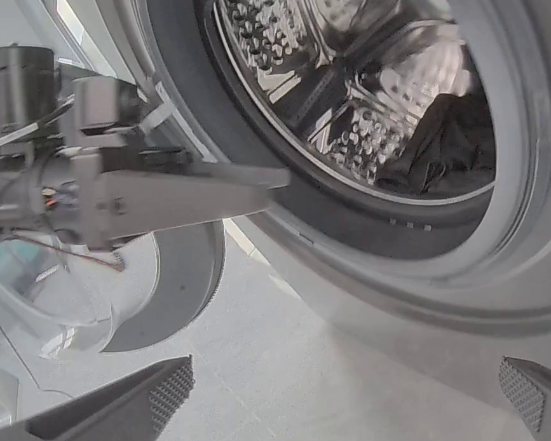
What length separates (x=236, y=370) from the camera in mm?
712

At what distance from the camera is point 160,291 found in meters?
0.466

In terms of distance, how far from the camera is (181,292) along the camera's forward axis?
1.539 ft

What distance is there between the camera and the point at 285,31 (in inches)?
18.92

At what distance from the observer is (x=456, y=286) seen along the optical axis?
0.217 metres

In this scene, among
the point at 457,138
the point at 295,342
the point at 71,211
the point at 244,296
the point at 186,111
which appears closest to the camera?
the point at 71,211

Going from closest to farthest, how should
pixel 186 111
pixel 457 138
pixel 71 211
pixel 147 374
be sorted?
pixel 147 374 → pixel 71 211 → pixel 457 138 → pixel 186 111

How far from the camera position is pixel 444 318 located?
0.904 ft

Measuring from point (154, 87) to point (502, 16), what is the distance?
0.351 m

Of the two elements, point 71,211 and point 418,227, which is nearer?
point 71,211

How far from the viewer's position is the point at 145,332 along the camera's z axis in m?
0.506

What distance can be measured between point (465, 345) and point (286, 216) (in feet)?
0.735

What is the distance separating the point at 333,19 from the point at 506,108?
1.527 ft

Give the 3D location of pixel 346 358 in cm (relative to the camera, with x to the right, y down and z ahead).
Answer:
(12.5, 25.7, 58.1)

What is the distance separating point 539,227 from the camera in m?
0.124

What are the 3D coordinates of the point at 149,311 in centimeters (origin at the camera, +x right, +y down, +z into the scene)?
(-18.9, 13.5, 48.3)

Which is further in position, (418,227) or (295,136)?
(295,136)

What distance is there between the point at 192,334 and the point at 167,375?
861mm

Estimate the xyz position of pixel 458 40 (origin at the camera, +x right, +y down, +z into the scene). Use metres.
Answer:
(0.224, -0.228, 0.338)

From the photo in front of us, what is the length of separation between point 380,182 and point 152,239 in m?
0.289

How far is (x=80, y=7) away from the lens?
31.3 centimetres

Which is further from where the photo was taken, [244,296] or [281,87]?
[244,296]

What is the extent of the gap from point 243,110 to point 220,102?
28 millimetres
